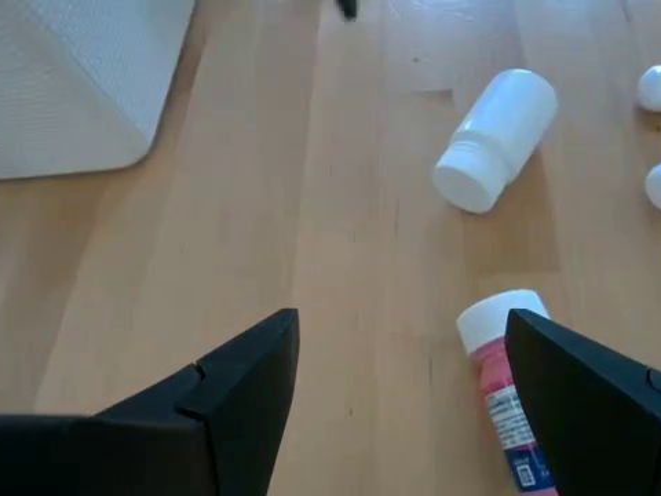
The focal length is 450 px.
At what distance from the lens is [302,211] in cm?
27.0

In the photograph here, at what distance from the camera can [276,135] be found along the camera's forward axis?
0.301 meters

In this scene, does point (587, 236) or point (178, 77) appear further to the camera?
point (178, 77)

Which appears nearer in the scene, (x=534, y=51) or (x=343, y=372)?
(x=343, y=372)

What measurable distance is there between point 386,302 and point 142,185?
18.5cm

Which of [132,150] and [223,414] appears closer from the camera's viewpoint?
[223,414]

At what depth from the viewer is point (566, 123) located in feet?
0.857

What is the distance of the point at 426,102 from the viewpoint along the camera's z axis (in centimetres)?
28.9

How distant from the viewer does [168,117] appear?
0.329 m

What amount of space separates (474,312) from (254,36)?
0.914ft

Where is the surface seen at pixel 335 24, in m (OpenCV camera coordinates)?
(0.004, -0.171, 0.340)

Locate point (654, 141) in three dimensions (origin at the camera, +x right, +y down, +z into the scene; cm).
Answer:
(18.5, -6.1, 24.5)

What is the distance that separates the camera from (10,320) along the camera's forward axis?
275 millimetres

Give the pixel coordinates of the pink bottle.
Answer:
(506, 401)

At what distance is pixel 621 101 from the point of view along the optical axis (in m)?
0.261

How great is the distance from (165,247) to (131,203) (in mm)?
47

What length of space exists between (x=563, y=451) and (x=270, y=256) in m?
0.200

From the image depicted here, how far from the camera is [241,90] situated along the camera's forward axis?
0.327 metres
